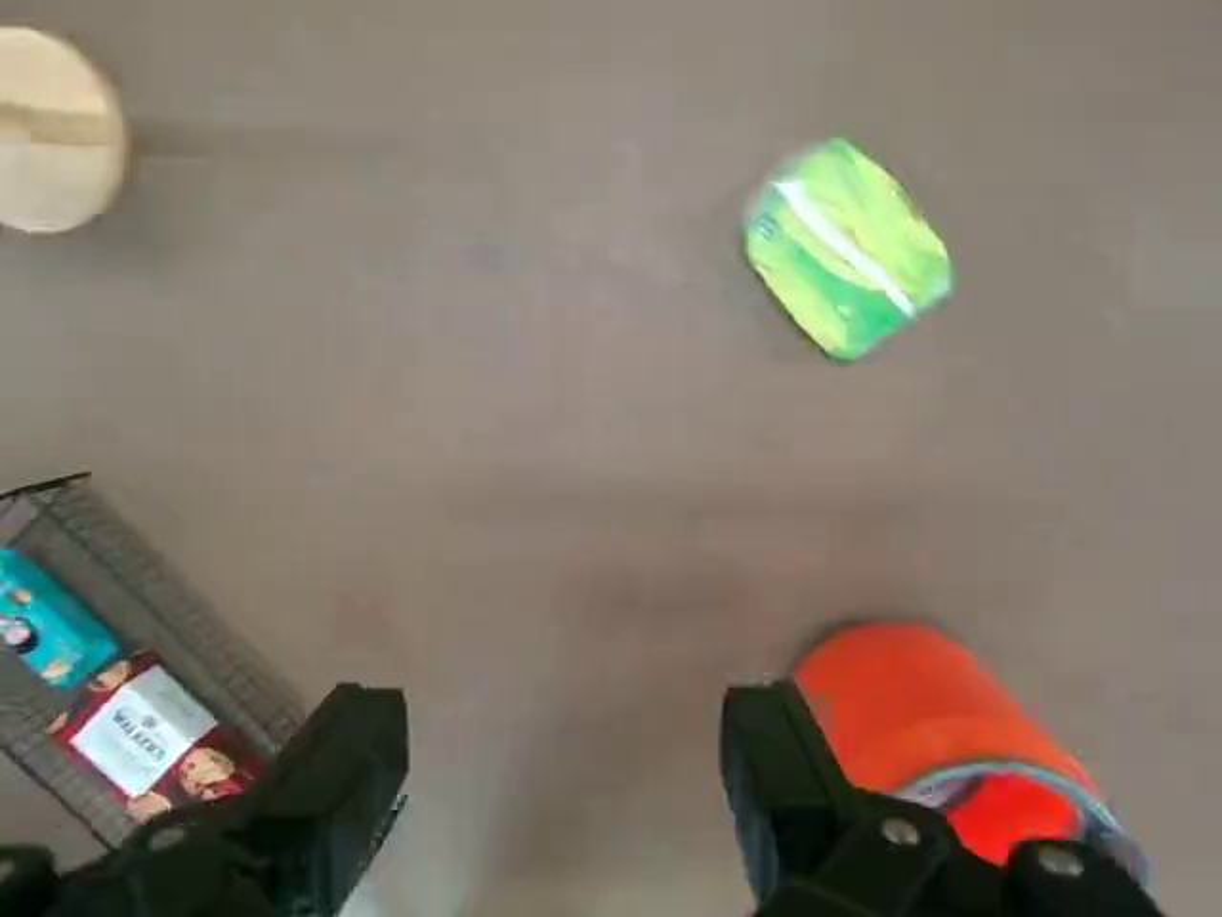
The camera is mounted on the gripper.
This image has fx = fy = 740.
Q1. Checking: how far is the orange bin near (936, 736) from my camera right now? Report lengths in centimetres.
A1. The depth is 43.8 centimetres.

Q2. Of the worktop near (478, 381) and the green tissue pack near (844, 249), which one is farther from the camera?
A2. The worktop is the farther one.

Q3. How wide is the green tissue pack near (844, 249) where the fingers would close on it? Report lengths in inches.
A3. That'd be about 4.5 inches.

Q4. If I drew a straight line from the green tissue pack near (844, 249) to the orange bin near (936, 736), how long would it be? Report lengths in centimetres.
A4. Somewhere around 32.4 centimetres.

